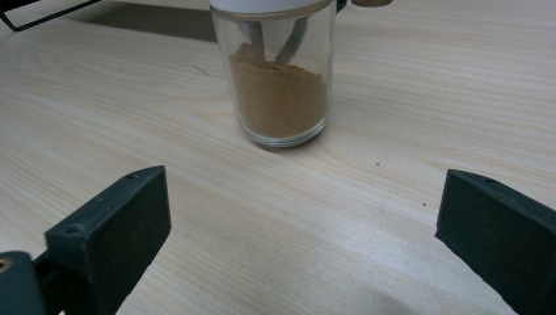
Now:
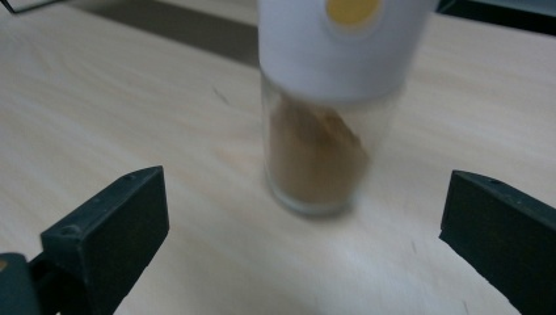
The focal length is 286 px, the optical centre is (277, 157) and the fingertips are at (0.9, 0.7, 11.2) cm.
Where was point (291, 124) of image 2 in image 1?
[246, 55]
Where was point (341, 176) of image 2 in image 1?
[302, 103]
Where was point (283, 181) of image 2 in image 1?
[252, 119]
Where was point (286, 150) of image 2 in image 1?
[247, 84]
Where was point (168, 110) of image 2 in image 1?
[154, 87]
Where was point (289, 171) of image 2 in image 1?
[254, 106]
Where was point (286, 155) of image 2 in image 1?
[249, 90]
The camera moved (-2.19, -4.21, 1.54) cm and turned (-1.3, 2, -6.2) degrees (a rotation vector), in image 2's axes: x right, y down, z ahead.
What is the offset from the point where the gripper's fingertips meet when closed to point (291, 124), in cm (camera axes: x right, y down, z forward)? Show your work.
Match in image 1: (246, 55)
Lens distortion: small
With the camera's turn undone = (246, 55) rotated by (1.3, -2, 6.2) degrees = (247, 44)
Shift in y = 44 − 124 = -80 px
Pixels from centre = 44 − 157 = -113 px
Depth = (focal length × move down − pixels from centre × move ahead) / shift = (286 × (-4.21) − (-113) × 1.54) / (-80) = (-1204.06 − (-174.02)) / (-80) = -1030.04 / (-80) = 12.9 cm
Right of the camera = (x − centre x) × depth / focal length = (291 − 277) × 12.9 / 286 = 0.6 cm
Down from the camera = (y − centre y) × depth / focal length = (124 − 157) × 12.9 / 286 = -1.5 cm
From the fingertips = (right, down, depth) − fingertips = (0.6, -1.5, 12.9) − (0.9, 0.7, 11.2) = (-0.3, -2.2, 1.7) cm
Would closing now pinch that exact spot? no
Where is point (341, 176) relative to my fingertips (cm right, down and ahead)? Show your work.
Match in image 1: (302, 103)
Lens distortion: small
With the camera's turn undone = (302, 103) rotated by (1.3, -2, 6.2) degrees = (298, 99)
Shift in y = 99 − 176 = -77 px
Pixels from centre = 99 − 157 = -58 px
Depth = (focal length × move down − pixels from centre × move ahead) / shift = (286 × (-4.21) − (-58) × 1.54) / (-77) = (-1204.06 − (-89.32)) / (-77) = -1114.74 / (-77) = 14.5 cm
Right of the camera = (x − centre x) × depth / focal length = (341 − 277) × 14.5 / 286 = 3.2 cm
Down from the camera = (y − centre y) × depth / focal length = (176 − 157) × 14.5 / 286 = 1.0 cm
From the fingertips = (right, down, depth) − fingertips = (3.2, 1.0, 14.5) − (0.9, 0.7, 11.2) = (2.3, 0.3, 3.3) cm
Would closing now pinch that exact spot? no
